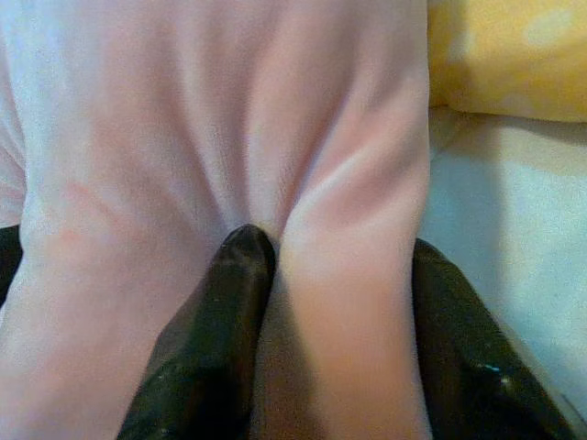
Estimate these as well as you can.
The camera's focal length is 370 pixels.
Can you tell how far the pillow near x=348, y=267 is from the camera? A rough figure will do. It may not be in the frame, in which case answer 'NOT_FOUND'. approximately 8cm
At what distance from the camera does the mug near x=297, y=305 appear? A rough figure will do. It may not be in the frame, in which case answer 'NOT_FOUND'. NOT_FOUND
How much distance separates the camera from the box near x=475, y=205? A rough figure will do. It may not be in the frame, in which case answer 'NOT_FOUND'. NOT_FOUND
